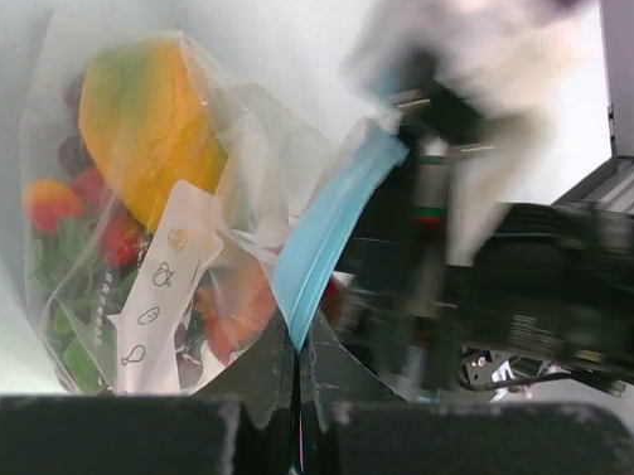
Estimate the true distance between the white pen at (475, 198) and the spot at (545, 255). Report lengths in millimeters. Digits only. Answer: not in the image
